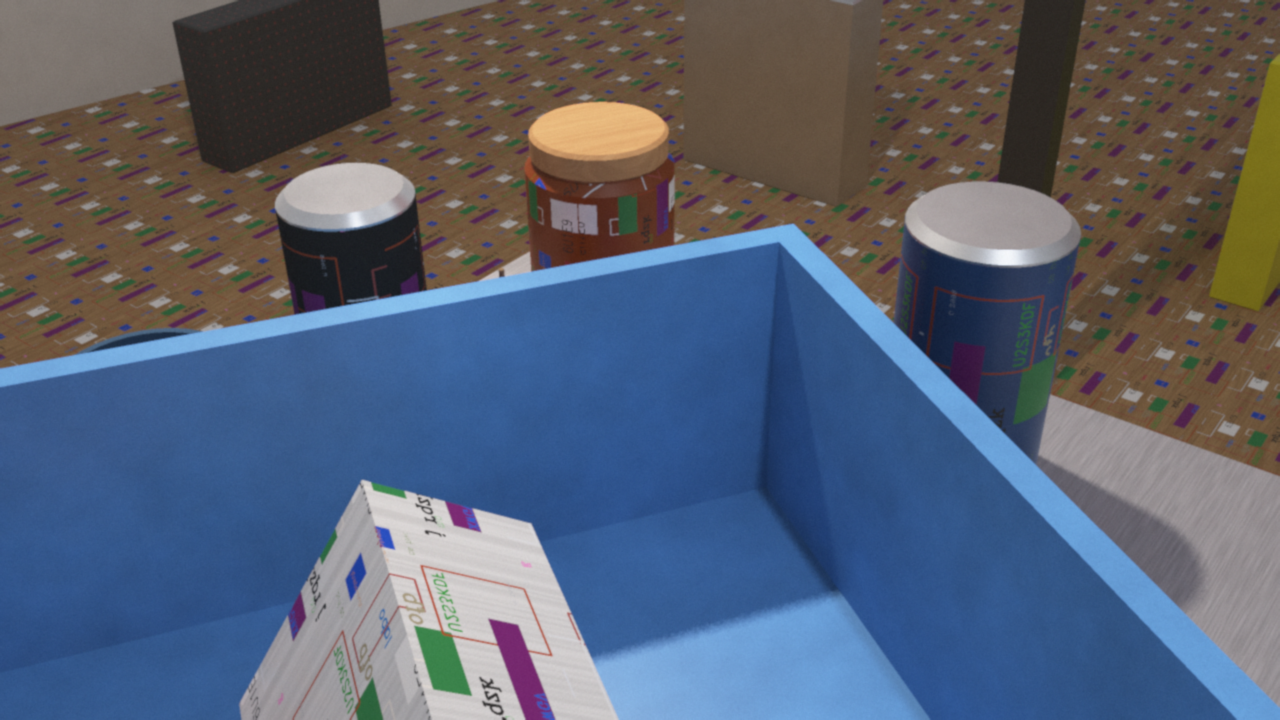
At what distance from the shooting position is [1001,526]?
0.38 m

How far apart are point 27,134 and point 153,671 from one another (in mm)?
3053

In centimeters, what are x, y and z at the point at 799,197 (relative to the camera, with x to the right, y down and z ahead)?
(34.4, -35.0, 281.7)

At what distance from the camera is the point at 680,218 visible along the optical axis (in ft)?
8.99

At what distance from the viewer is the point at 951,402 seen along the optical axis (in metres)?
0.40

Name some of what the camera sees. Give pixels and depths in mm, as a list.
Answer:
- jar [598, 184]: 627 mm

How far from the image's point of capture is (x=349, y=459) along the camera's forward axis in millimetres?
474

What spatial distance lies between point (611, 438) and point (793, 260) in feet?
0.33

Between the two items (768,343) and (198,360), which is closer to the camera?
(198,360)

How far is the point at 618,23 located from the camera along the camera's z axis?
377.5 centimetres

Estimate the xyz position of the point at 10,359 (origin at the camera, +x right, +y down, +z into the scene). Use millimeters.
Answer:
(-1114, -1, 2316)

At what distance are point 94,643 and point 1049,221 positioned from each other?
1.272 feet

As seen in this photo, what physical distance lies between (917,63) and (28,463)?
129.66 inches

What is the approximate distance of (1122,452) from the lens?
576 mm

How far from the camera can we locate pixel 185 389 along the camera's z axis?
43.7 centimetres

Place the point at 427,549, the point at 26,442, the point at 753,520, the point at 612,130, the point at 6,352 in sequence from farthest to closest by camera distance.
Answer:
the point at 6,352 > the point at 612,130 > the point at 753,520 > the point at 26,442 > the point at 427,549

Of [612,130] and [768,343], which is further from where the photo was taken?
[612,130]

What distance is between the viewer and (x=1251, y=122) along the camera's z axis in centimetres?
312.5
